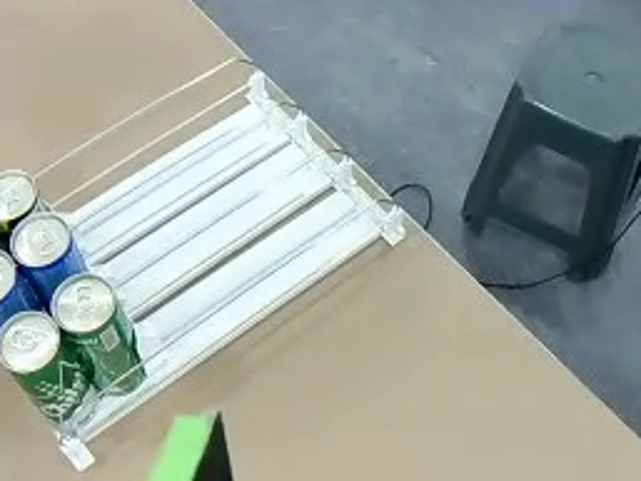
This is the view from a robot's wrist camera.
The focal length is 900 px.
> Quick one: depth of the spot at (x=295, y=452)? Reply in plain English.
The distance from the camera to the spot at (x=295, y=452) is 76.1 centimeters.
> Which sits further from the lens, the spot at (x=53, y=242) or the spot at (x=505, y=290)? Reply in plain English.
When the spot at (x=505, y=290) and the spot at (x=53, y=242) are compared by camera distance, the farther is the spot at (x=505, y=290).
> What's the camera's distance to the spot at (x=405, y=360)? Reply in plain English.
The spot at (x=405, y=360) is at a depth of 80.2 centimeters.
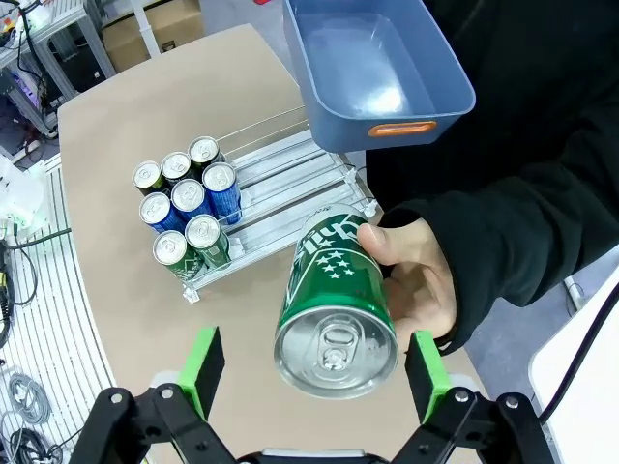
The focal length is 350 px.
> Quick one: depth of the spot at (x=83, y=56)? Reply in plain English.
The distance from the camera to the spot at (x=83, y=56) is 164.3 centimeters.
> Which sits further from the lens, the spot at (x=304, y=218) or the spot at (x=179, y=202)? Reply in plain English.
When the spot at (x=179, y=202) and the spot at (x=304, y=218) are compared by camera distance, the farther is the spot at (x=304, y=218).
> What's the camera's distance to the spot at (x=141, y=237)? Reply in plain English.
The spot at (x=141, y=237) is at a depth of 62.6 centimeters.
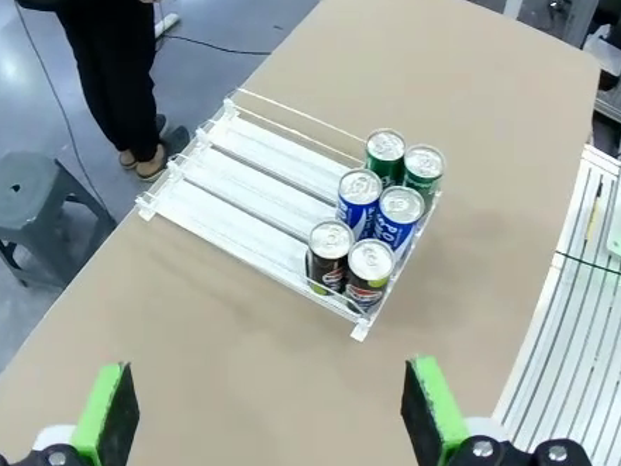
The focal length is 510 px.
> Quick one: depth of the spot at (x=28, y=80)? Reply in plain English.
The distance from the camera to the spot at (x=28, y=80) is 210.5 centimeters.
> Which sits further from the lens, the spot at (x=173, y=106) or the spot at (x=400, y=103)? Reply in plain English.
When the spot at (x=400, y=103) and the spot at (x=173, y=106) are compared by camera distance, the farther is the spot at (x=173, y=106).
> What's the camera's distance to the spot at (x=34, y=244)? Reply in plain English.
The spot at (x=34, y=244) is at a depth of 132.4 centimeters.
